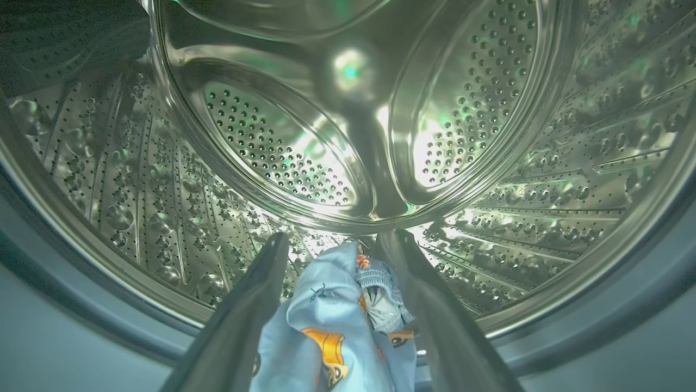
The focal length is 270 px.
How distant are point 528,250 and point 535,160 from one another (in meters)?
0.114

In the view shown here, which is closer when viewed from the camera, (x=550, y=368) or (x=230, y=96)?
(x=550, y=368)

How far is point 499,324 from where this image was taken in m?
0.178

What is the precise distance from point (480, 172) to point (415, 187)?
0.097m

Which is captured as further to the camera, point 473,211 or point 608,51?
point 473,211

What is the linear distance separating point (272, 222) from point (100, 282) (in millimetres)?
263

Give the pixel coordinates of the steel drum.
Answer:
(271, 135)

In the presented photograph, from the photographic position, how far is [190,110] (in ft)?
1.209

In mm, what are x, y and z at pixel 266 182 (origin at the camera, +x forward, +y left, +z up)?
(444, 129, 9)

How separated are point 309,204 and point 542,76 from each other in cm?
37.3

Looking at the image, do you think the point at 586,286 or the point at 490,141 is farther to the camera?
the point at 490,141

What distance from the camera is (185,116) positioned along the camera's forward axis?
0.365 metres

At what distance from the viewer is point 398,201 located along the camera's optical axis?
43.1cm

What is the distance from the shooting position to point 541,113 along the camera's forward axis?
1.051ft

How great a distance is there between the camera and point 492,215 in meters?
0.353

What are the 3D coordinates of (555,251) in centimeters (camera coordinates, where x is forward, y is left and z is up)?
(25.5, -21.1, -6.3)

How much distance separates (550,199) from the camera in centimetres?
28.4

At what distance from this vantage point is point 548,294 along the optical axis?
0.160m
